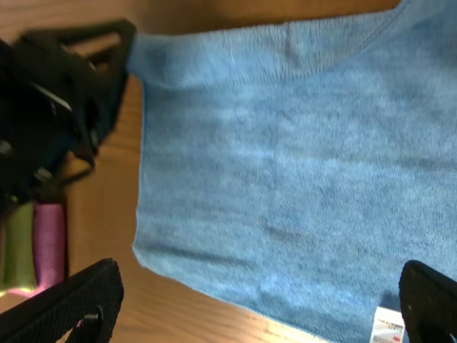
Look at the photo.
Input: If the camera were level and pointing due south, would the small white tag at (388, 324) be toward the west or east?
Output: west
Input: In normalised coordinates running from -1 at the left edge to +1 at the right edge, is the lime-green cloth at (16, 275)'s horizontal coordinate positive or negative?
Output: negative
